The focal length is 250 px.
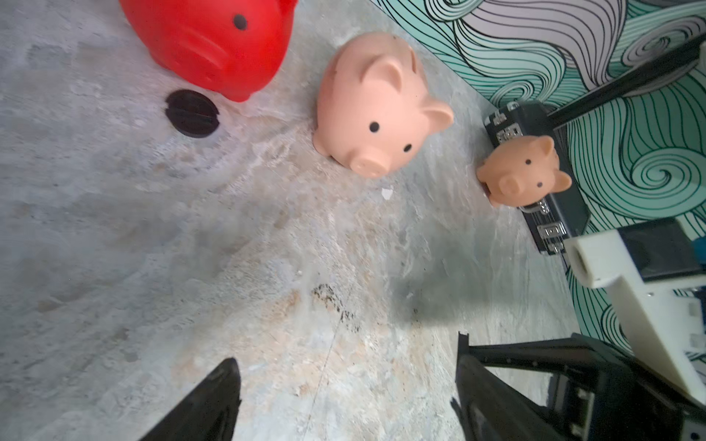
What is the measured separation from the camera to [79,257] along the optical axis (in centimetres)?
14.2

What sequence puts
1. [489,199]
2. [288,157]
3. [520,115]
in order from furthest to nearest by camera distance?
[520,115] > [489,199] > [288,157]

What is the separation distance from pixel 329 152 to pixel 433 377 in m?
0.246

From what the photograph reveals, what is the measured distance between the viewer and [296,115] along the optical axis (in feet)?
0.822

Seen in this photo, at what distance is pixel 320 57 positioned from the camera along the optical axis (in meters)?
0.292

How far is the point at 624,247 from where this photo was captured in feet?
0.472

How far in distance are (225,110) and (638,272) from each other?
11.88 inches

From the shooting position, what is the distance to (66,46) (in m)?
0.163

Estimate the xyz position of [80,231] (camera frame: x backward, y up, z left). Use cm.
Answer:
(-14.5, -0.3, 15.7)

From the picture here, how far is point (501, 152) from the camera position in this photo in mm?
405

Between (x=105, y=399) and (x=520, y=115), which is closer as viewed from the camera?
(x=105, y=399)

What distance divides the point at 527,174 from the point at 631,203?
0.407m

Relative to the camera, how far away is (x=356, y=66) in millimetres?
191

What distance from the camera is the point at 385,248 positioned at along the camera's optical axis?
27.2cm

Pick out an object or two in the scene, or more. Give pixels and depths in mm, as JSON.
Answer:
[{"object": "round plug", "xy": [192, 112], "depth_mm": 190}]

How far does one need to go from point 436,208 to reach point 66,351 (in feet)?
1.177

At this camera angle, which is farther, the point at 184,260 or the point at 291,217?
the point at 291,217

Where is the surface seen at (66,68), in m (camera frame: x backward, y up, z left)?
(-0.161, 0.096, 0.183)
